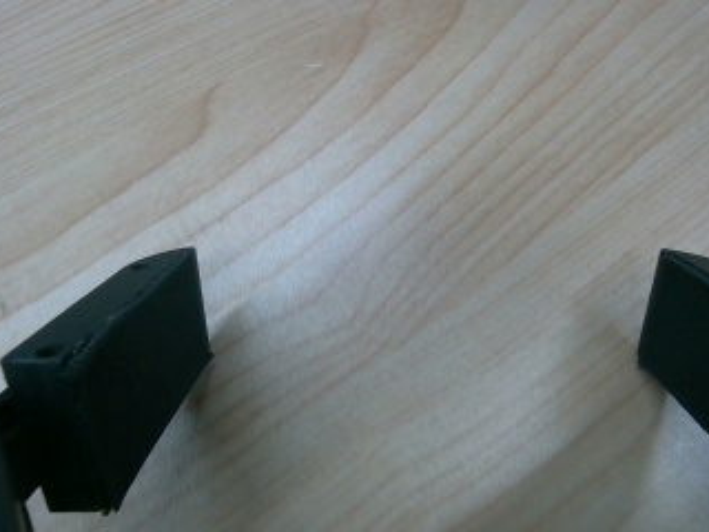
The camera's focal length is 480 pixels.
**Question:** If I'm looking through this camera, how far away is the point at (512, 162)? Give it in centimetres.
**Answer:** 11.5 cm

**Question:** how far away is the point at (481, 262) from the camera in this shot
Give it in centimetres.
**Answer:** 10.4 cm

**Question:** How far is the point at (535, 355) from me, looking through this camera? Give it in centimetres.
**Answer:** 9.5 cm

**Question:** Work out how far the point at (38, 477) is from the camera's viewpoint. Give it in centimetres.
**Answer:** 6.0 cm

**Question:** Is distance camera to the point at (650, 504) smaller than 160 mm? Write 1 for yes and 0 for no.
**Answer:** 1

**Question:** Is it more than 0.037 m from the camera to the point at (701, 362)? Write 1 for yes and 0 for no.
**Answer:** 1

